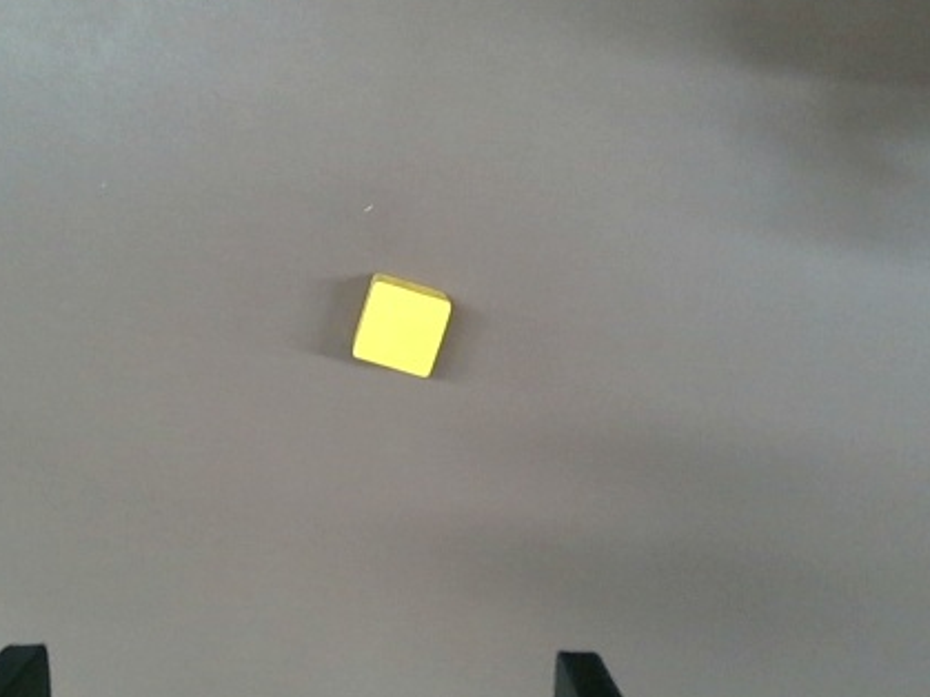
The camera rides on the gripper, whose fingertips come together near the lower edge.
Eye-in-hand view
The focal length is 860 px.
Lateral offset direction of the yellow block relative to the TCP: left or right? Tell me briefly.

Looks like right.

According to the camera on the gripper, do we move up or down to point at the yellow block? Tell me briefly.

It's up.

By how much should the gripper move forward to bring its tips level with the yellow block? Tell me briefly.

Still 36.9 cm.

